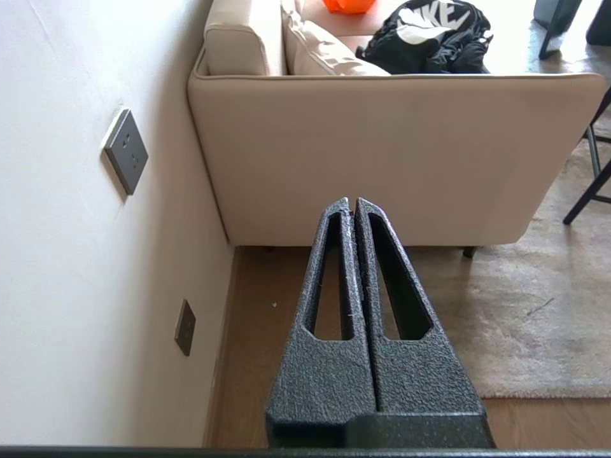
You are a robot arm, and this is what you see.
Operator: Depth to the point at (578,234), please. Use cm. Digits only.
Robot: 137.3
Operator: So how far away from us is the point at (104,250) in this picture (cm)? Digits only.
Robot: 50.5
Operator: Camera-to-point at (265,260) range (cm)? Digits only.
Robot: 134.7
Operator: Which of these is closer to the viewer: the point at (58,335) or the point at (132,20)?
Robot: point at (58,335)
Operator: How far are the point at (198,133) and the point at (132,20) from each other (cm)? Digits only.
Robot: 31.6
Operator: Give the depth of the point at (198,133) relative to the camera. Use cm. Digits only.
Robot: 89.2
